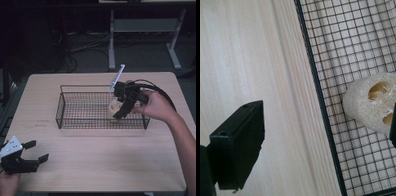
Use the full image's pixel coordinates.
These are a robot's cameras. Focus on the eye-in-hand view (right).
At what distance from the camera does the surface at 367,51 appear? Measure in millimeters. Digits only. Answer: 255
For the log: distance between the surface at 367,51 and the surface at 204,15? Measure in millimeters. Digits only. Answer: 250
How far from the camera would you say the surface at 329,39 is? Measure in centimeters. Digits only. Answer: 26.0
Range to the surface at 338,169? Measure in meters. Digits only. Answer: 0.168
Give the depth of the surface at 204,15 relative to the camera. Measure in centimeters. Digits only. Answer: 27.5
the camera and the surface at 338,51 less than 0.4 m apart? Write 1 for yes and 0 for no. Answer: 1
